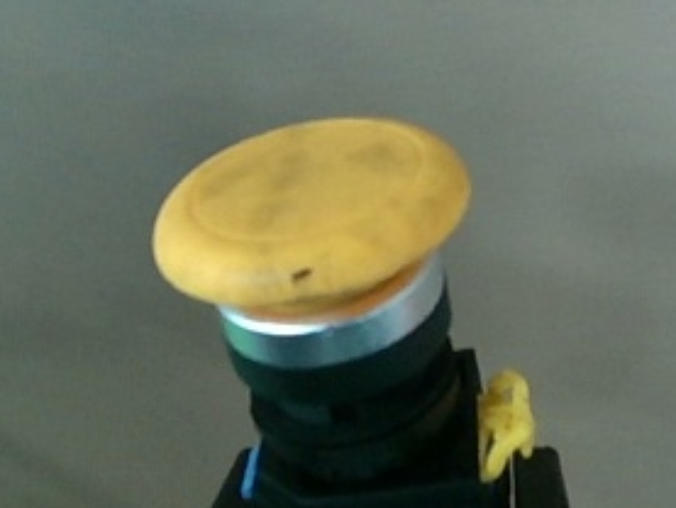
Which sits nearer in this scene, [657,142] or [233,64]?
[657,142]

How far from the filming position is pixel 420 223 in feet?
0.404

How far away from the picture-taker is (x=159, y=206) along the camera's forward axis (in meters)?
0.243

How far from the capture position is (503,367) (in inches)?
9.09

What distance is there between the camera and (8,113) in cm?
24.7

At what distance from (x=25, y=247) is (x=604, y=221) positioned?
0.148m

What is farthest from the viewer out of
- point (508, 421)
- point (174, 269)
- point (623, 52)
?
point (623, 52)

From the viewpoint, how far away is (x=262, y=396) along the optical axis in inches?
5.39

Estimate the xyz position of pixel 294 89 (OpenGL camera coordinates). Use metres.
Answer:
(-0.010, 0.039, -0.226)

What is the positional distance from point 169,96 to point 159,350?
0.067 meters

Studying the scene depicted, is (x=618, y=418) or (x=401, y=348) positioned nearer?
(x=401, y=348)

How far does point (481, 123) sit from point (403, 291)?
0.324ft

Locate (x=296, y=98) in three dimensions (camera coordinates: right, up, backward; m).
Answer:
(-0.010, 0.037, -0.226)

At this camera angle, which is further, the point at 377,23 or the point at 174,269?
the point at 377,23

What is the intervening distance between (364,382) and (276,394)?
0.039 feet

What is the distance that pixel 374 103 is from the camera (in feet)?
0.728

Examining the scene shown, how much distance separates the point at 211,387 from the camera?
0.257 metres

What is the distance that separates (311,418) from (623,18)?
0.119m

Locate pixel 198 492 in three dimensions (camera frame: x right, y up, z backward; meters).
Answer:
(-0.037, -0.064, -0.271)

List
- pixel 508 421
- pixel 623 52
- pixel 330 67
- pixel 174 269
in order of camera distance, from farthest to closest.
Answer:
1. pixel 330 67
2. pixel 623 52
3. pixel 508 421
4. pixel 174 269

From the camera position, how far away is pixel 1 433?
286mm

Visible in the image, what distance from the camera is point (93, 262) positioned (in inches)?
9.98

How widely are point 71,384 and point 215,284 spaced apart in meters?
0.161
